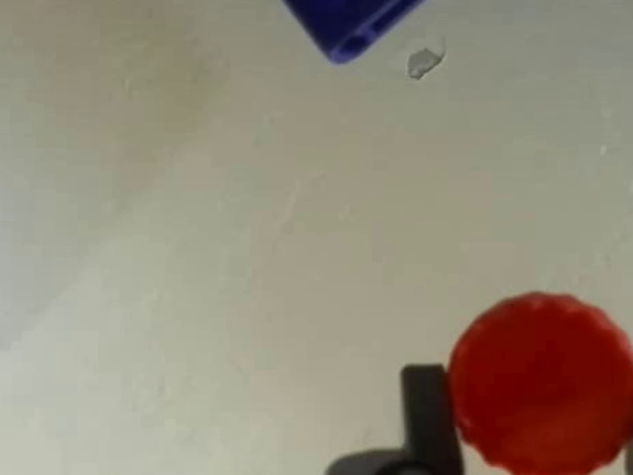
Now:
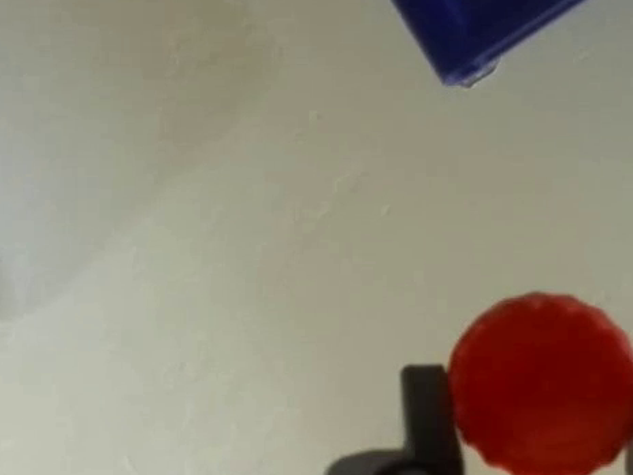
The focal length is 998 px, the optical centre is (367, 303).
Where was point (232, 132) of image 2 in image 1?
[187, 148]
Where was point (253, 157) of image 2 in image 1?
[211, 170]
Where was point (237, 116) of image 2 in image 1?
[191, 131]
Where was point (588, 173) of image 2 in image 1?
[548, 153]
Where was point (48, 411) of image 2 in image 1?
[33, 446]
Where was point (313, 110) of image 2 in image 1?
[266, 117]
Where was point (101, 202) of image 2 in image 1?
[65, 230]
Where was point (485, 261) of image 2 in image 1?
[453, 253]
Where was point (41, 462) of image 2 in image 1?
out of view
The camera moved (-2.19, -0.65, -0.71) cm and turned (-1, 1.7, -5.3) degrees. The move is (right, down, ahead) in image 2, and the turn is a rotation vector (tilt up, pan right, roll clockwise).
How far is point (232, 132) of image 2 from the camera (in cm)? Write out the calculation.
Match in image 1: (187, 148)
Lens distortion: small
Without the rotation = (187, 148) rotated by (1, -1.7, 5.3) degrees = (172, 112)
Disparity in x = 172 - 232 = -60 px
Pixels from centre = 172 - 367 = -195 px
Depth = (focal length × move right - pixels from centre × move ahead) / disparity = (998 × (-2.19) - (-195) × (-0.71)) / (-60) = (-2185.62 - 138.45) / (-60) = -2324.07 / (-60) = 38.7 cm
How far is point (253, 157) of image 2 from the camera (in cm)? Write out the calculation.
Match in image 1: (211, 170)
Lens distortion: small
Without the rotation = (211, 170) rotated by (1, -1.7, 5.3) degrees = (194, 136)
Disparity in x = 194 - 253 = -59 px
Pixels from centre = 194 - 367 = -173 px
Depth = (focal length × move right - pixels from centre × move ahead) / disparity = (998 × (-2.19) - (-173) × (-0.71)) / (-59) = (-2185.62 - 122.83) / (-59) = -2308.45 / (-59) = 39.1 cm
